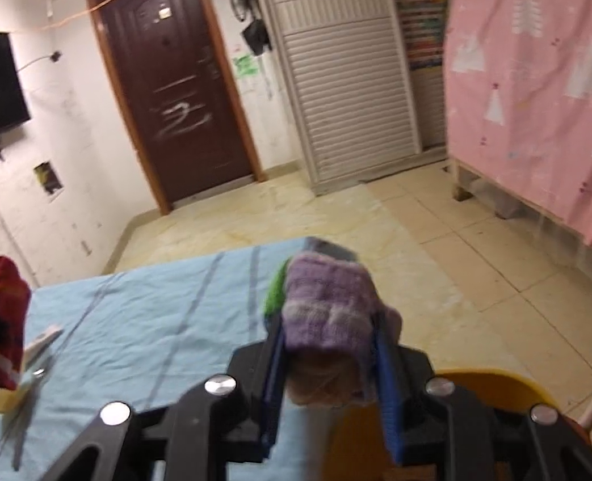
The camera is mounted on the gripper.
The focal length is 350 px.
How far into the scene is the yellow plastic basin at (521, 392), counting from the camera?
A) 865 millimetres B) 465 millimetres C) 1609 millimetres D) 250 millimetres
D)
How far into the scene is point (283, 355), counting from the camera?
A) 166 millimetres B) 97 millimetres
B)
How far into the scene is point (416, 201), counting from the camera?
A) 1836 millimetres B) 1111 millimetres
A)
